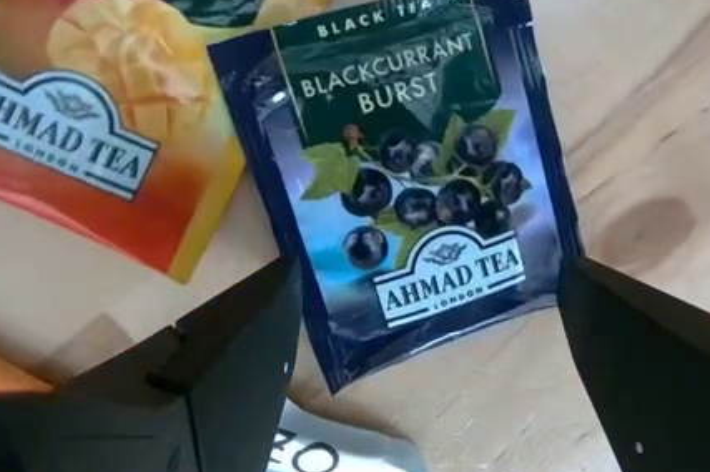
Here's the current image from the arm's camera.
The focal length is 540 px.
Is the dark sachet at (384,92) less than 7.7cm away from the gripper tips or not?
yes
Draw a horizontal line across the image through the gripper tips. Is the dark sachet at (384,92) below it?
no
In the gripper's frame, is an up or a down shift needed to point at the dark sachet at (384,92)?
up
